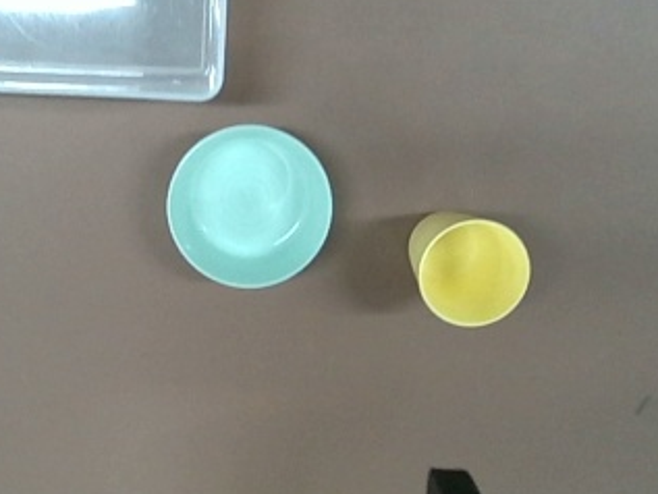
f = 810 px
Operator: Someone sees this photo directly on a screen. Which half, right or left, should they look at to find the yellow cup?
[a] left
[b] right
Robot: b
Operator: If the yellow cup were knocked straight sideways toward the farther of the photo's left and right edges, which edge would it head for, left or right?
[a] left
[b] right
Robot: a
